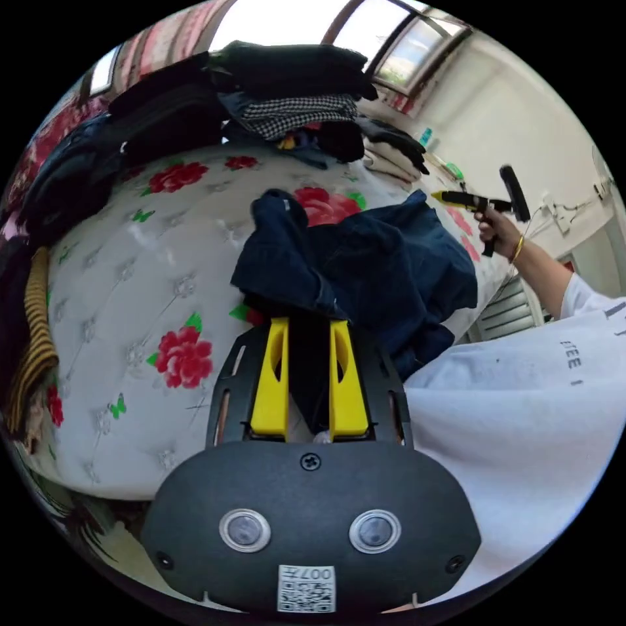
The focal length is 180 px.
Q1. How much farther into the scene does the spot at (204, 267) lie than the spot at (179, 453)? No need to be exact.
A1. 12 cm

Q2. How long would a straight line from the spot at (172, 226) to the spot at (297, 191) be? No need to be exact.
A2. 35 cm

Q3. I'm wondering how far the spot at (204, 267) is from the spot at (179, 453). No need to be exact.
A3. 36 cm

